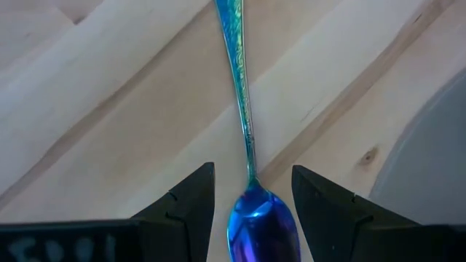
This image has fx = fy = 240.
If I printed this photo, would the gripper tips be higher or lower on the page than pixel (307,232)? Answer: Higher
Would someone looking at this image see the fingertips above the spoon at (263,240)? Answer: Yes
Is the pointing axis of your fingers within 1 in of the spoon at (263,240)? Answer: No
